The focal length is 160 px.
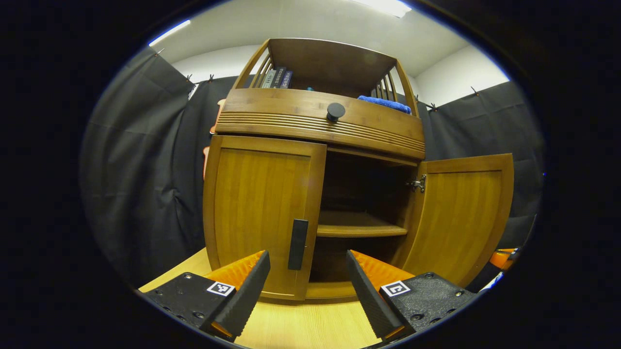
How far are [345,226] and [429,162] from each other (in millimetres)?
304

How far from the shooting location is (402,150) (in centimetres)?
33.9

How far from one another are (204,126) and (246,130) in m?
0.81

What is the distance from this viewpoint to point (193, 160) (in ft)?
2.73

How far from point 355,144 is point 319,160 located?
0.306 feet

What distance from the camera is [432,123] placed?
2.880 feet

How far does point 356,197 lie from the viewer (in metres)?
0.69

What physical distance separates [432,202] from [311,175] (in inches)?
12.00

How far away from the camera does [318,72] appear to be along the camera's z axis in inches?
25.78

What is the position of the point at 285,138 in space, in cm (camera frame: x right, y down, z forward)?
(-5.5, -9.9, 33.9)

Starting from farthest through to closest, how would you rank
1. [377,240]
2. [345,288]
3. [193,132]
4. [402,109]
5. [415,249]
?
1. [193,132]
2. [377,240]
3. [345,288]
4. [402,109]
5. [415,249]

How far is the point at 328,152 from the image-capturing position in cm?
37.1

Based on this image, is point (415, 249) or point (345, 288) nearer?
point (415, 249)

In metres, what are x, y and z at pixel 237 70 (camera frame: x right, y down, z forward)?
(-0.588, -0.991, 0.876)

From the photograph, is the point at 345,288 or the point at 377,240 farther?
the point at 377,240

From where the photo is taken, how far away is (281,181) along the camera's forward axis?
1.081 feet

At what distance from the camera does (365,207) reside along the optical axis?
0.69 metres

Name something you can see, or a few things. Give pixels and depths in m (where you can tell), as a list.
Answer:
- shoe cabinet (320, 125): 0.335 m
- bench (310, 329)
